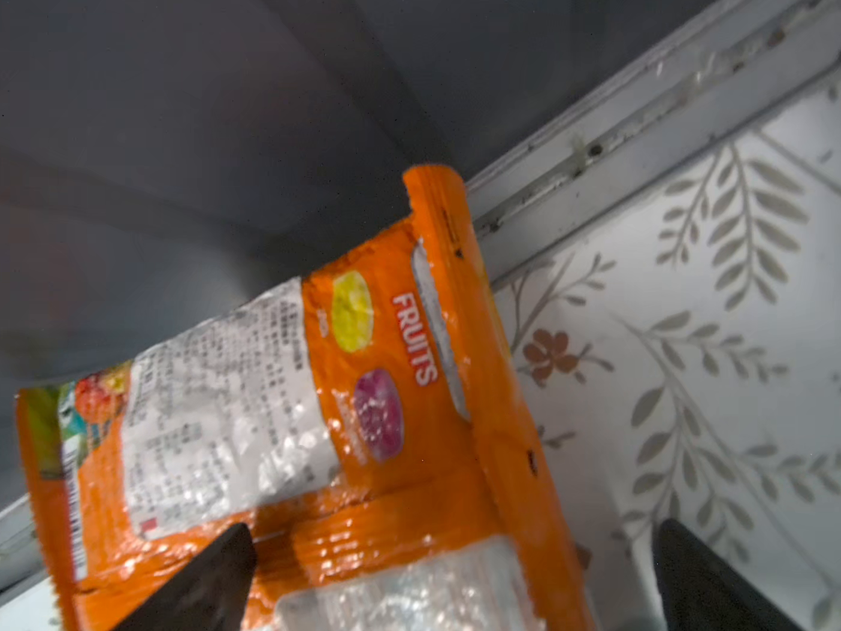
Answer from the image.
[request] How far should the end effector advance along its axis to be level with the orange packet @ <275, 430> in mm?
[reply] 9
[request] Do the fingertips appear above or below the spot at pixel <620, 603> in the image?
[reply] above
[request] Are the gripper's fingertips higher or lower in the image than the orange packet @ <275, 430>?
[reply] lower
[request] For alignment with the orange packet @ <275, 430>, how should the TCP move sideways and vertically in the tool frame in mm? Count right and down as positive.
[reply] -40, -24
